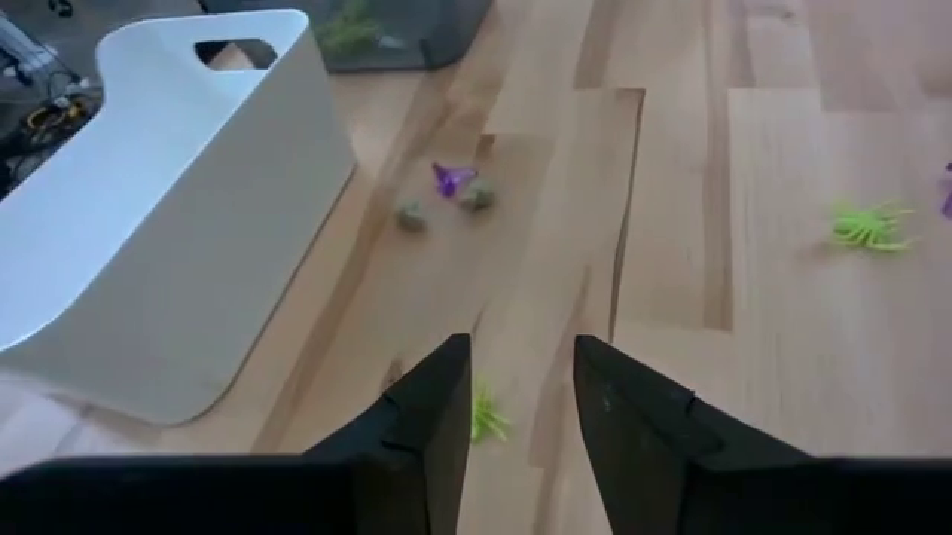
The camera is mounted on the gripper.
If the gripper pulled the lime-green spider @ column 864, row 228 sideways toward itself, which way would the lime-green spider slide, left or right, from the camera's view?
left
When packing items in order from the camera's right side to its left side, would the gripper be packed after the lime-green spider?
yes
